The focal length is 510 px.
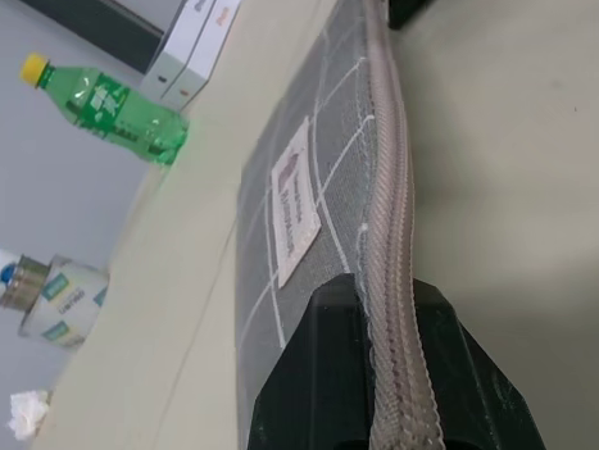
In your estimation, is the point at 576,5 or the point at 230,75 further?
the point at 230,75

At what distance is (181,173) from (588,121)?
41.3 cm

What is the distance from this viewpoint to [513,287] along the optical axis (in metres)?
0.108

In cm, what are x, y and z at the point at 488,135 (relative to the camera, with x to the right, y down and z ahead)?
(5.2, -2.5, 13.9)

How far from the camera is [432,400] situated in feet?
0.197

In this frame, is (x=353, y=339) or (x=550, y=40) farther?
(x=550, y=40)

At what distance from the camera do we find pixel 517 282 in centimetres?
10.8

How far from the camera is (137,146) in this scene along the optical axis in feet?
1.714

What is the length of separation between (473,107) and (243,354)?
0.106 m

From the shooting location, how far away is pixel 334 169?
12.8 cm

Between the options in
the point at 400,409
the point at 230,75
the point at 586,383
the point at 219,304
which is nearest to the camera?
the point at 400,409

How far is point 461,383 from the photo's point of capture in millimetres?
63

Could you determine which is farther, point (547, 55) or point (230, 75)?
point (230, 75)

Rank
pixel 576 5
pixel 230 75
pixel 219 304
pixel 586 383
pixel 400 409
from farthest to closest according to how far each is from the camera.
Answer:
1. pixel 230 75
2. pixel 219 304
3. pixel 576 5
4. pixel 586 383
5. pixel 400 409

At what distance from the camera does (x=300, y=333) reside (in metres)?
0.072

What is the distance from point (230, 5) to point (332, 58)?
47.2 centimetres

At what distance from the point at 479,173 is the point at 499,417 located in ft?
0.286

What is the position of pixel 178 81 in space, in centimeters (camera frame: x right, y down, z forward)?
(-13.3, -15.9, 57.5)

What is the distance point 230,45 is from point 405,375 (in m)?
0.531

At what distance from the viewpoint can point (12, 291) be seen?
51.6 centimetres

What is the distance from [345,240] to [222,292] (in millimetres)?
171

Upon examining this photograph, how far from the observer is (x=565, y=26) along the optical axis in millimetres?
134

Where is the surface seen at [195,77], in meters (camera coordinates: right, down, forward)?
(-0.112, -0.159, 0.562)
